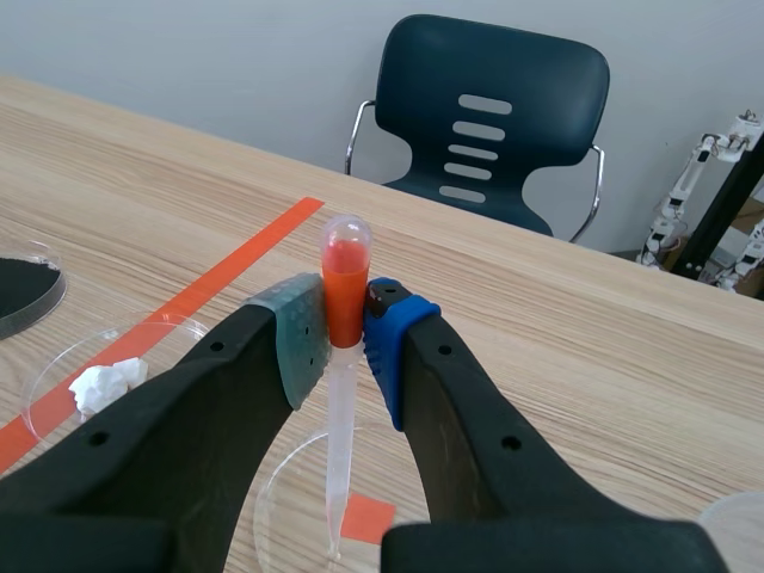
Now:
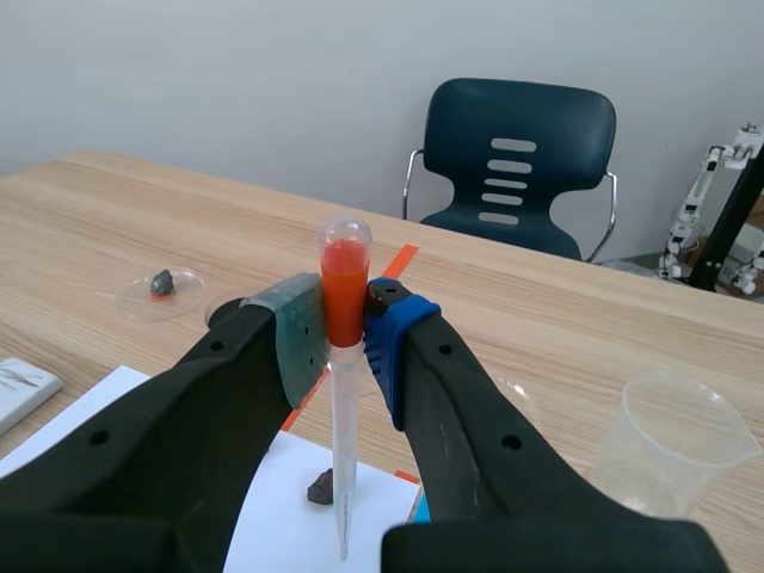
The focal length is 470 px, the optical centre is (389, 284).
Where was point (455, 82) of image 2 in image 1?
[418, 21]
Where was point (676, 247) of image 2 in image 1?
[655, 245]
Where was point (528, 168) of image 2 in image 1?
[500, 135]
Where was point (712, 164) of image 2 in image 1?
[704, 154]
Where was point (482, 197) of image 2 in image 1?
[445, 167]
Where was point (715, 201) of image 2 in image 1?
[702, 196]
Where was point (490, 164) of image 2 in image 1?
[455, 126]
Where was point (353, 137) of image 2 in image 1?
[293, 81]
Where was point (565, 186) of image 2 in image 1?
[543, 160]
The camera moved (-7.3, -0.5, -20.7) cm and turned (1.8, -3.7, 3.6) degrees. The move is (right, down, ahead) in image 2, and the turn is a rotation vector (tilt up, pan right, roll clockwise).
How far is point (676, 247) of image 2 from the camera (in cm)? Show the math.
In image 1: (655, 245)
Lens distortion: small
With the camera's turn undone = (655, 245) rotated by (-1.8, 3.7, -3.6) degrees = (693, 240)
Parallax in x = 693 - 676 = 17 px
Pixels from centre = 693 - 389 = 304 px
Depth = (focal length * move right - pixels from centre * move ahead) / parallax = (470 * (-7.3) - 304 * (-20.7)) / 17 = (-3431 - (-6292.8)) / 17 = 2861.8 / 17 = 168.3 cm
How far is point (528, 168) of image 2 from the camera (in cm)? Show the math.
In image 1: (500, 135)
Lens distortion: small
With the camera's turn undone = (500, 135) rotated by (-1.8, 3.7, -3.6) degrees = (522, 141)
Parallax in y = 141 - 168 = -27 px
Pixels from centre = 141 - 284 = -143 px
Depth = (focal length * move down - pixels from centre * move ahead) / parallax = (470 * (-0.5) - (-143) * (-20.7)) / (-27) = (-235 - 2960.1) / (-27) = -3195.1 / (-27) = 118.3 cm
